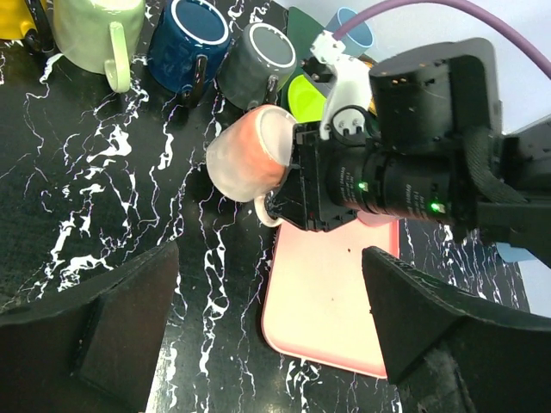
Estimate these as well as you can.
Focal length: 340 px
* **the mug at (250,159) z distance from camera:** 33 cm
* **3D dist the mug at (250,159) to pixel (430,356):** 27 cm
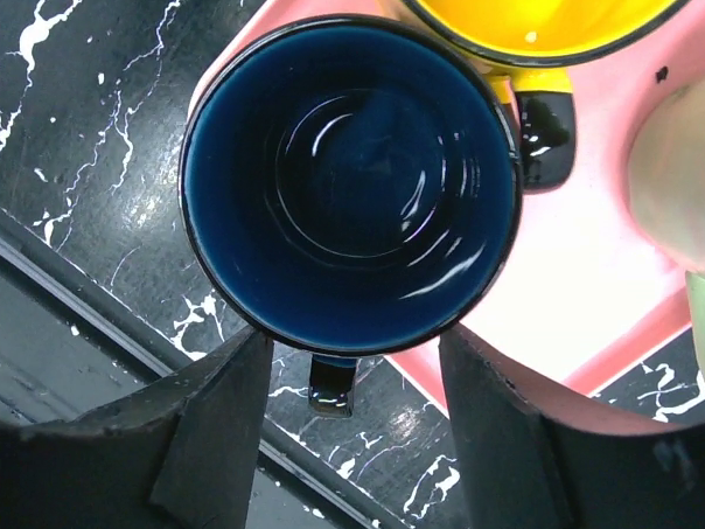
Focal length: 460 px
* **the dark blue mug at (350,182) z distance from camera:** 17 cm
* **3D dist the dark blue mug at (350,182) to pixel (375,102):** 3 cm
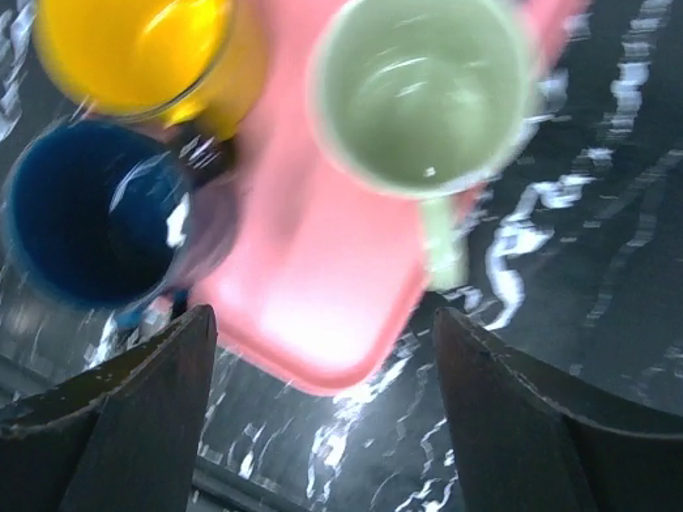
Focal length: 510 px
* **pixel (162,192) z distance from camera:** 30 cm
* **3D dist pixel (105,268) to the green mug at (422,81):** 20 cm
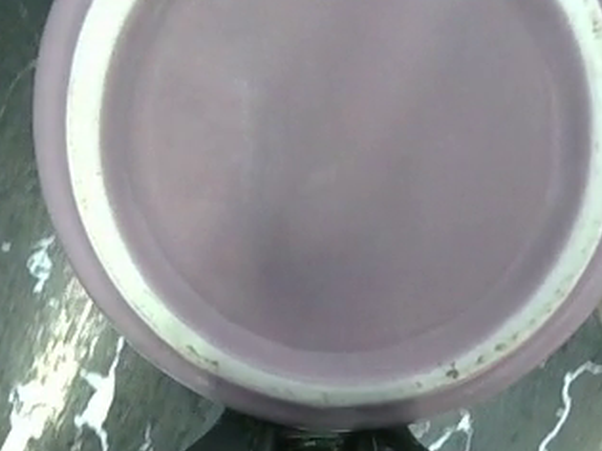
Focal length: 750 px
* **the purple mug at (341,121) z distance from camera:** 9 cm
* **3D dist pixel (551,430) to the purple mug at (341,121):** 14 cm
